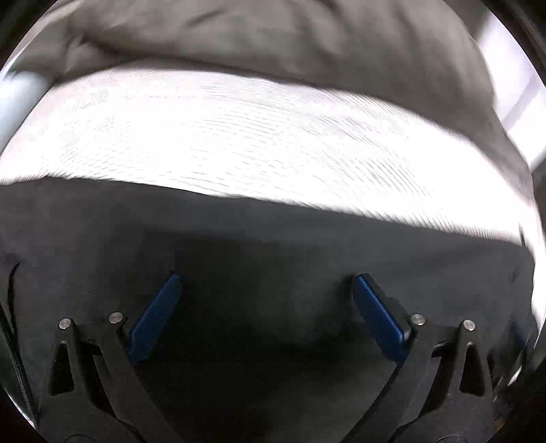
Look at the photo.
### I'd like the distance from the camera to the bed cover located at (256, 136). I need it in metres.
Around 0.213 metres

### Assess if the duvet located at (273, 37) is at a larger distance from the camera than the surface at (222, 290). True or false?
True

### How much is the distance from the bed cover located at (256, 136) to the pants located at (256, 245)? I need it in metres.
Around 0.127 metres

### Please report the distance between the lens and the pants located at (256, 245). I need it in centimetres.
Around 14.2 centimetres

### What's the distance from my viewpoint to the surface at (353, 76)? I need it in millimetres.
Around 244 millimetres

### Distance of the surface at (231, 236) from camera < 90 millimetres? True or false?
False

